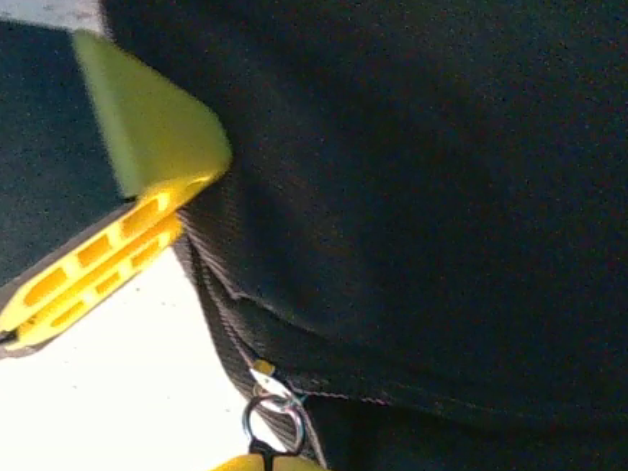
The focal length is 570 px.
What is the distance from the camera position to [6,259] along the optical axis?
8.7 centimetres

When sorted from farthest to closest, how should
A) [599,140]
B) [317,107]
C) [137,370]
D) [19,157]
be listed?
[137,370] > [317,107] > [599,140] > [19,157]

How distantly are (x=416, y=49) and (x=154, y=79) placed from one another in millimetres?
88

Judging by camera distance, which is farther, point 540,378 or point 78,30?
point 540,378

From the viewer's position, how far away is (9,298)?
0.09 m

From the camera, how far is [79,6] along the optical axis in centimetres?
21.8

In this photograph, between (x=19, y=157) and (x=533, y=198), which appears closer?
(x=19, y=157)

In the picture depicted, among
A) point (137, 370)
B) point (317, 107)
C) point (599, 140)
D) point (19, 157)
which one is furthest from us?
point (137, 370)

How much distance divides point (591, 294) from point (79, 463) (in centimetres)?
20.5

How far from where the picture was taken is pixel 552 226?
16.4 centimetres

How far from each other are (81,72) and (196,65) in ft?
0.30

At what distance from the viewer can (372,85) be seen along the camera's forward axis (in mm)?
178

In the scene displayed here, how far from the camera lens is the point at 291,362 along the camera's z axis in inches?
6.59

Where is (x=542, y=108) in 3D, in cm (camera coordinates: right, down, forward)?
(6.2, -3.4, 16.3)

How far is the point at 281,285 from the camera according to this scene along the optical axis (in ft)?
0.58

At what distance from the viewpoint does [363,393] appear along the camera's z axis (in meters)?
0.16

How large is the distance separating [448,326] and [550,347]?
2.8cm

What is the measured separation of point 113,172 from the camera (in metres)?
0.10

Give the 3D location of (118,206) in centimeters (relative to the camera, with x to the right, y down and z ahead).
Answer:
(-3.4, -0.5, 9.6)

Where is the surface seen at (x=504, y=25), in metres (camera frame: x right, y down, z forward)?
(0.052, -0.058, 0.165)

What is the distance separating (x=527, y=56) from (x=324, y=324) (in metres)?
0.09

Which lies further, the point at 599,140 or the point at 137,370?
the point at 137,370

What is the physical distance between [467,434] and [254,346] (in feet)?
0.22
